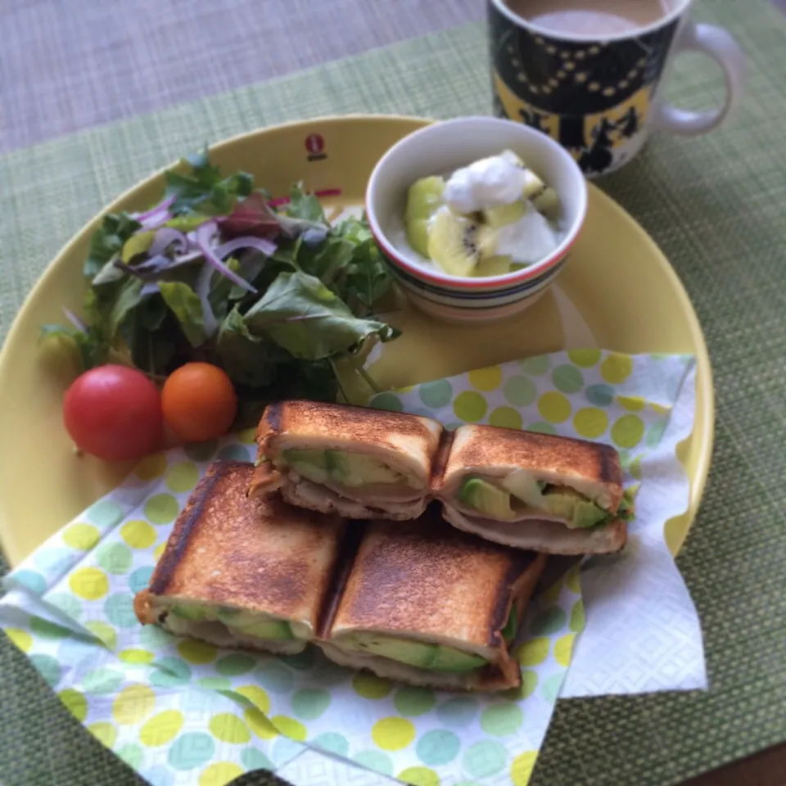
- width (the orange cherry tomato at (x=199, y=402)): 25mm
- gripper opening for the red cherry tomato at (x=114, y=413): 31mm
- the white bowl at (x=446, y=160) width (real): 75mm
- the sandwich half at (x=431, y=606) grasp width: 59mm
